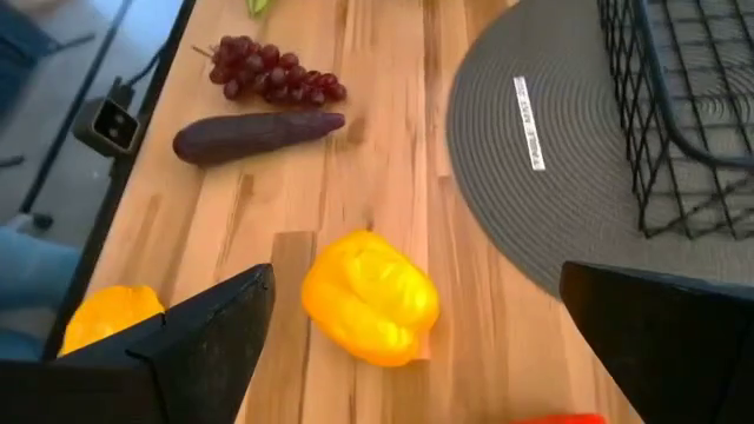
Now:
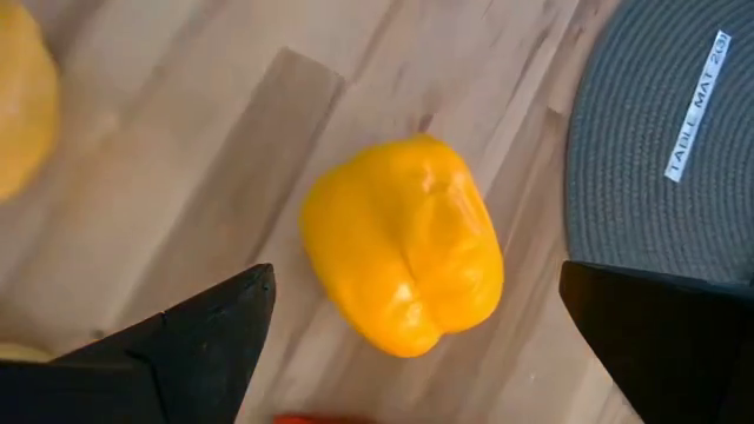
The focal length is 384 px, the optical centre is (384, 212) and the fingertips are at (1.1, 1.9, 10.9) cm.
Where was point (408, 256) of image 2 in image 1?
[358, 293]
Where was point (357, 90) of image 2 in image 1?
[323, 233]
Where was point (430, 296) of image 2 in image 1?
[384, 309]
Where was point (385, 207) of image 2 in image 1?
[336, 276]
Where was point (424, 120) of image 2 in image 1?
[369, 227]
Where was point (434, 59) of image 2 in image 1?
[358, 192]
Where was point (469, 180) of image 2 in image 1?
[380, 242]
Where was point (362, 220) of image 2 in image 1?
[328, 288]
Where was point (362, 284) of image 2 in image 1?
[342, 320]
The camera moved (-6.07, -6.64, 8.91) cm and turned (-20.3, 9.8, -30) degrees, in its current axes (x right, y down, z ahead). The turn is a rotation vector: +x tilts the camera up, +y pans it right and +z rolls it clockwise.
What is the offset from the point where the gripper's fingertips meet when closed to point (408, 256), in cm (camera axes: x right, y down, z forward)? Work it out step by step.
Match in image 1: (358, 293)
Lens distortion: small
Without the rotation = (358, 293) rotated by (20.3, -9.8, 30) degrees = (290, 119)
Shift in y = 119 - 256 = -137 px
Pixels from centre = 119 - 212 = -93 px
Depth = (focal length * move down - pixels from centre * move ahead) / shift = (384 * (-6.64) - (-93) * 8.91) / (-137) = (-2549.76 - (-828.63)) / (-137) = -1721.13 / (-137) = 12.6 cm
Right of the camera = (x - centre x) * depth / focal length = (408 - 384) * 12.6 / 384 = 0.8 cm
Down from the camera = (y - centre y) * depth / focal length = (256 - 212) * 12.6 / 384 = 1.4 cm
Offset = (right, down, depth) - fingertips = (0.8, 1.4, 12.6) - (1.1, 1.9, 10.9) = (-0.3, -0.5, 1.7) cm
Between the fingers? no
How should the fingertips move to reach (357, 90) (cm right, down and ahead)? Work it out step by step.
Match in image 1: (323, 233)
Lens distortion: small
Without the rotation = (323, 233) rotated by (20.3, -9.8, 30) degrees = (285, 41)
Shift in x = 285 - 357 = -72 px
Pixels from centre = 285 - 384 = -99 px
Depth = (focal length * move right - pixels from centre * move ahead) / shift = (384 * (-6.07) - (-99) * 8.91) / (-72) = (-2330.88 - (-882.09)) / (-72) = -1448.79 / (-72) = 20.1 cm
Right of the camera = (x - centre x) * depth / focal length = (357 - 384) * 20.1 / 384 = -1.4 cm
Down from the camera = (y - centre y) * depth / focal length = (90 - 212) * 20.1 / 384 = -6.4 cm
Offset = (right, down, depth) - fingertips = (-1.4, -6.4, 20.1) - (1.1, 1.9, 10.9) = (-2.5, -8.3, 9.2) cm
Between the fingers? no
